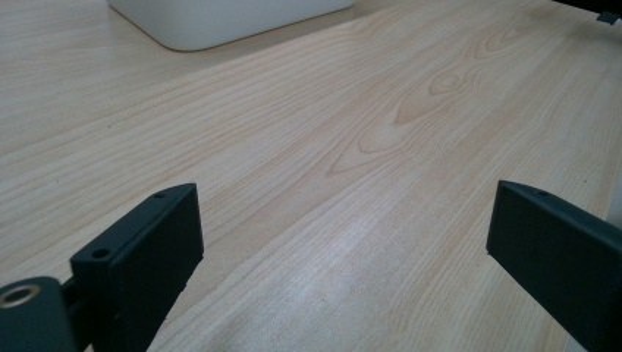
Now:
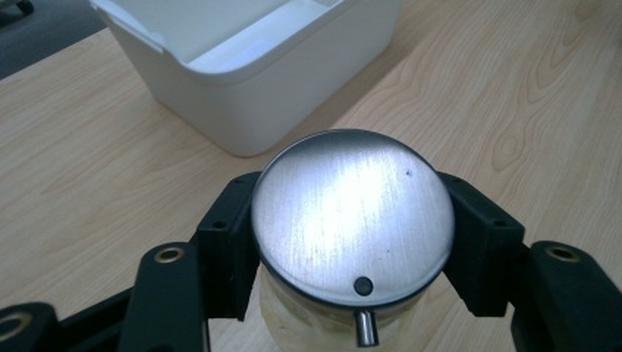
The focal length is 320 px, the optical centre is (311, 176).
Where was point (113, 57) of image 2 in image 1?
out of view
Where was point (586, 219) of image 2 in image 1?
[516, 138]
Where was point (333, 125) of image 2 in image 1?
[277, 45]
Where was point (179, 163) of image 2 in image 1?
[108, 46]
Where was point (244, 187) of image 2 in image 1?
on the gripper
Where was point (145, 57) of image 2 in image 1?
out of view
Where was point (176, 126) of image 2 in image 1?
[119, 24]
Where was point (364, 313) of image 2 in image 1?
moved
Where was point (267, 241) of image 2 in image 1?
out of view
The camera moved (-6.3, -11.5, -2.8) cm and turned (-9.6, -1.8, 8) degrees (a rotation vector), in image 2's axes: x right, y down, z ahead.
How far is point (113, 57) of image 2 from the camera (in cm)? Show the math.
Same point in image 1: out of view, so can't triangulate
Estimated depth: about 36.6 cm
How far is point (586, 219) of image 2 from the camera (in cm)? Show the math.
Same point in image 1: (516, 138)
Lens distortion: small
Without the rotation = (516, 138) rotated by (9.6, 1.8, -8) degrees = (528, 49)
Parallax in y = 49 - 219 = -170 px
Pixels from centre = 49 - 176 = -127 px
Depth = (focal length * move down - pixels from centre * move ahead) / parallax = (320 * (-11.5) - (-127) * (-2.8)) / (-170) = (-3680 - 355.6) / (-170) = -4035.6 / (-170) = 23.7 cm
